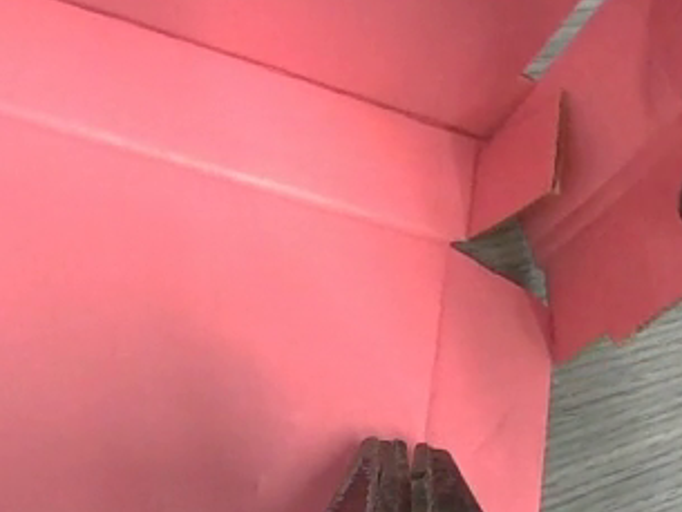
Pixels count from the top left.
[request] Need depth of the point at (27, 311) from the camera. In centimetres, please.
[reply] Around 14.2 centimetres.
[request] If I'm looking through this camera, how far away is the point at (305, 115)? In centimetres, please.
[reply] Around 16.6 centimetres.
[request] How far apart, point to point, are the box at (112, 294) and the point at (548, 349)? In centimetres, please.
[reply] Around 7.9 centimetres.
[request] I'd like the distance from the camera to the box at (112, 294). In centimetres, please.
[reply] Around 14.6 centimetres.
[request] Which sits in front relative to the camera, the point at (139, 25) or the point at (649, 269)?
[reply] The point at (649, 269).
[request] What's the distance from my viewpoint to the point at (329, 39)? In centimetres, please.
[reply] Around 15.7 centimetres.
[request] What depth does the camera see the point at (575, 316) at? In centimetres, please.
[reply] Around 15.3 centimetres.
